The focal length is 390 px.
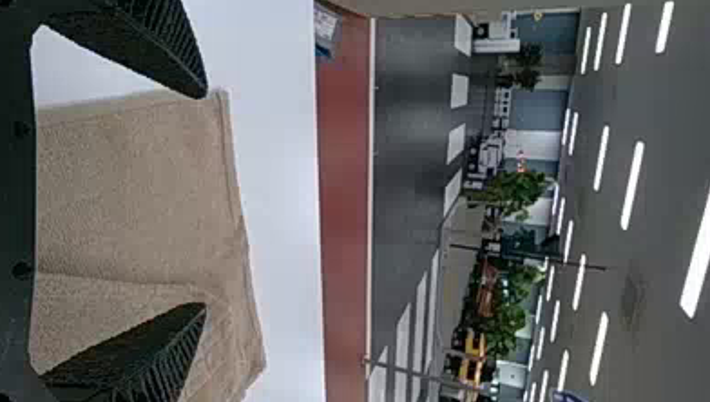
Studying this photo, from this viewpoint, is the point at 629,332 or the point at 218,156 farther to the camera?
the point at 629,332

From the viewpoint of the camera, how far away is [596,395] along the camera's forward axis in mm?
5975

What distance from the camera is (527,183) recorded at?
9.02 meters

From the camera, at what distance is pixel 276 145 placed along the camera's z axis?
0.47 m

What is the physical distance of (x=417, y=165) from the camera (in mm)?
4727

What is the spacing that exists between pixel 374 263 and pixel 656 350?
3.21 meters

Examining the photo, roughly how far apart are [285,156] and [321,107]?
1952 millimetres

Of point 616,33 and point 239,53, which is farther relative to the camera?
point 616,33

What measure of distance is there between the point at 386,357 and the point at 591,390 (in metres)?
4.30

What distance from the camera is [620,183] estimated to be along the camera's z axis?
242.51 inches

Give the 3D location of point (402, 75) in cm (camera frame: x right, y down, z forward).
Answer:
(46.7, -122.3, 379.2)

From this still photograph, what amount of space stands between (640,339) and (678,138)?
2.36 m

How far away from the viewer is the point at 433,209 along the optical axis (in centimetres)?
597.9

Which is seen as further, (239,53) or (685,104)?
(685,104)

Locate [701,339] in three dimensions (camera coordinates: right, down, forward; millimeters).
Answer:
(2901, 1161, 3186)

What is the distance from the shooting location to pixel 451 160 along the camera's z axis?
7.02m

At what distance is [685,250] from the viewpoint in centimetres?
364.5

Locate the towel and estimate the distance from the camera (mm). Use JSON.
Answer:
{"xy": [134, 192], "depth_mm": 300}
